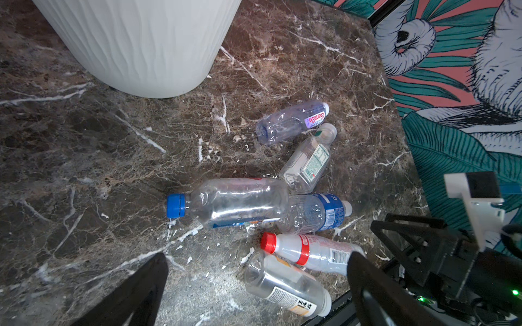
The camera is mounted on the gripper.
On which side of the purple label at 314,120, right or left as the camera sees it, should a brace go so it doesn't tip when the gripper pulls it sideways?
Left.

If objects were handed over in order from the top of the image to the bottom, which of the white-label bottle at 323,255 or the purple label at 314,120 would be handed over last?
The white-label bottle.

